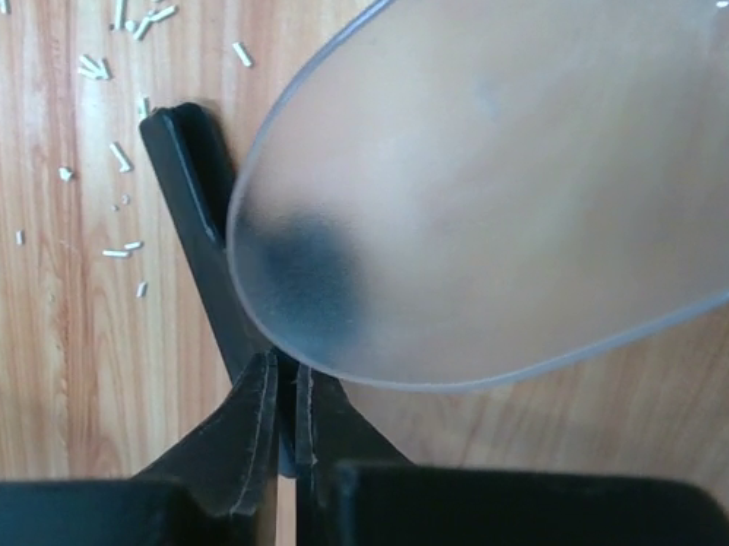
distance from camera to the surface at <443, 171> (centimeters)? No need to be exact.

That's 13 centimeters.

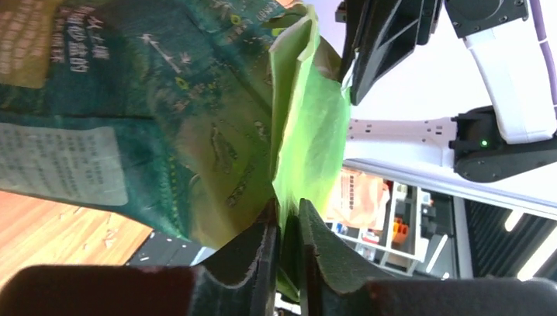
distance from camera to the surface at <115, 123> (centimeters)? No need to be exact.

That's 14 centimeters.

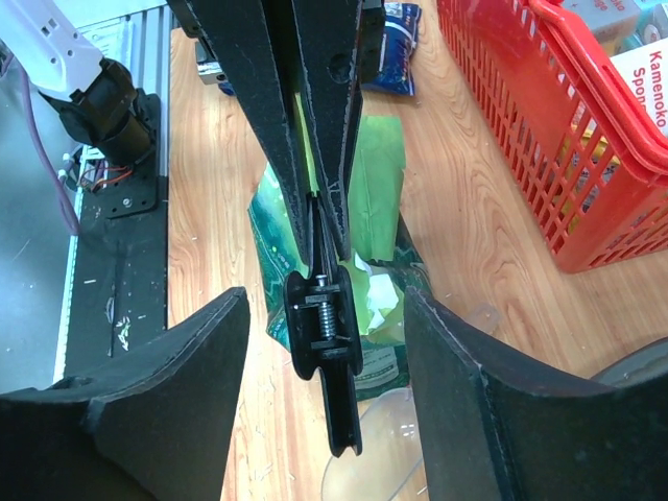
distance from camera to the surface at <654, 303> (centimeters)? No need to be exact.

That's 42 centimeters.

